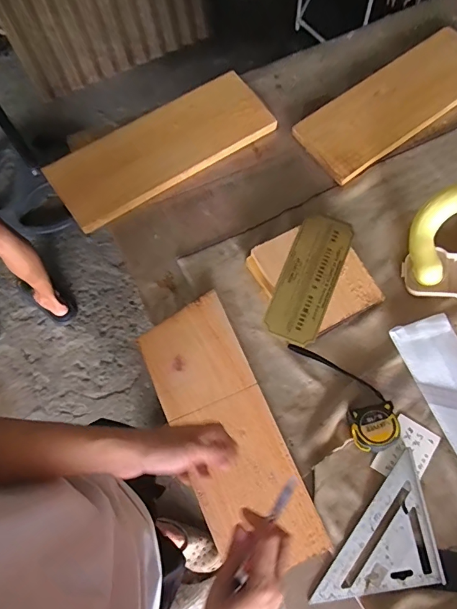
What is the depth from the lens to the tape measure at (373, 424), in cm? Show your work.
Edges: (350, 435), (399, 424)
True size parallel to the image plane: about 7.4 cm
Size in the image = sqrt((399 - 350)^2 + (435 - 424)^2) = 50 px
Focal length: about 420 px
Distance from the camera = focal length * true size / size in the image = 420 * 7.4 / 50 = 62.2 cm
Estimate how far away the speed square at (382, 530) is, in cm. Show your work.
Edges: (405, 449), (404, 590)
True size parallel to the image plane: about 20.0 cm
Size in the image = sqrt((405 - 404)^2 + (590 - 449)^2) = 141 px
Distance from the camera = focal length * true size / size in the image = 420 * 20.0 / 141 = 59.6 cm
